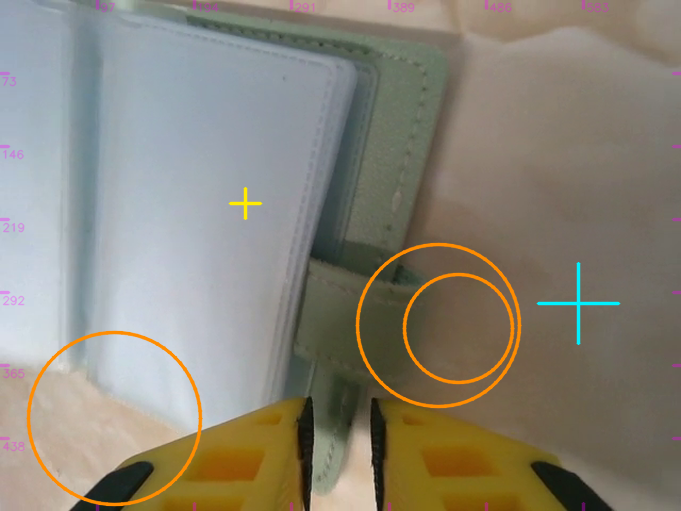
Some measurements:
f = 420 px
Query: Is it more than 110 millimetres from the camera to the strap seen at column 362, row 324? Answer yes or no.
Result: no
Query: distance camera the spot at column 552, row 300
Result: 81 millimetres
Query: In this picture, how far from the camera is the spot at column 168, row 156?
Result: 96 millimetres
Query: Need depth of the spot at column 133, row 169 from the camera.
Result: 100 millimetres
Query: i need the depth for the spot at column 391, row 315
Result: 83 millimetres
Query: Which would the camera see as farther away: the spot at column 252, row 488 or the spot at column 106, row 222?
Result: the spot at column 106, row 222
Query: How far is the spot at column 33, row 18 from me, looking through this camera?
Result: 100 millimetres
